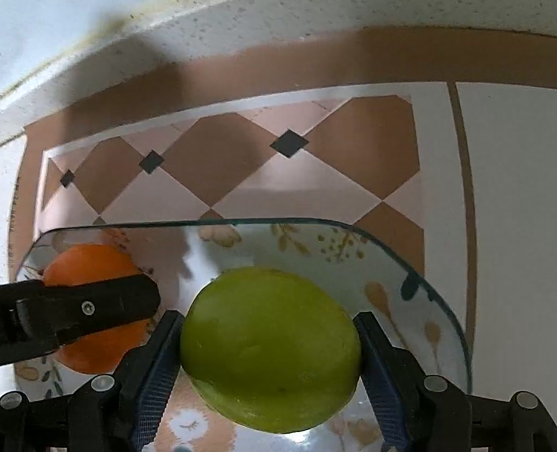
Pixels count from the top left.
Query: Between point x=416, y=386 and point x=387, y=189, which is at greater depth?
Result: point x=387, y=189
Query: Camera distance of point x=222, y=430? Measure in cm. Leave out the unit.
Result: 14.1
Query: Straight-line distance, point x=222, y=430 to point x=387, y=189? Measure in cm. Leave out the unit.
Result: 13.9
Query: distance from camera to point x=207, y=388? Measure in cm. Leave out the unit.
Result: 9.4
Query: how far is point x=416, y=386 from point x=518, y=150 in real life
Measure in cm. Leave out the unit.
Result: 12.0
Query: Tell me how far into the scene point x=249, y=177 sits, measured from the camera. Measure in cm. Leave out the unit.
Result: 16.2
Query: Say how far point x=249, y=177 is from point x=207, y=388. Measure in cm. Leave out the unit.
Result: 10.1
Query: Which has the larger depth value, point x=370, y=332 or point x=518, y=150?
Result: point x=518, y=150
